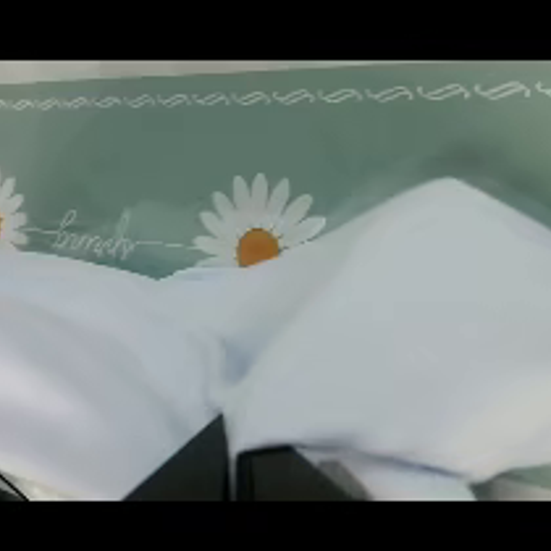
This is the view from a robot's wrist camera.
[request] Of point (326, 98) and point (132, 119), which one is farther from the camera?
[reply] point (132, 119)
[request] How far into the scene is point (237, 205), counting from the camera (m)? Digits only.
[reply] 0.463
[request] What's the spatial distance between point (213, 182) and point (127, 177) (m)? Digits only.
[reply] 0.084
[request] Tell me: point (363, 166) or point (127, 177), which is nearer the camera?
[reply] point (363, 166)
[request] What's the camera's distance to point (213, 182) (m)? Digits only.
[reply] 0.469
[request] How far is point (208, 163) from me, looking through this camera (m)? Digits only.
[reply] 0.470
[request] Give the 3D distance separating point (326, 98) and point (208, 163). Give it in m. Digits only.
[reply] 0.103
